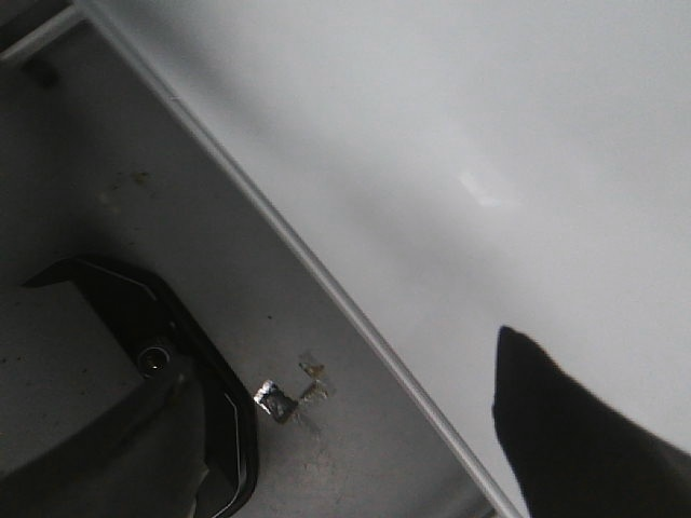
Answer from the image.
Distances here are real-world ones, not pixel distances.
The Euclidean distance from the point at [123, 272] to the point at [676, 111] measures 970 millimetres.
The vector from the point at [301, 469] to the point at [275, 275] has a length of 383 millimetres.
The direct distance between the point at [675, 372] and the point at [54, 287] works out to 824 millimetres.
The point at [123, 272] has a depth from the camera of 1009 millimetres.
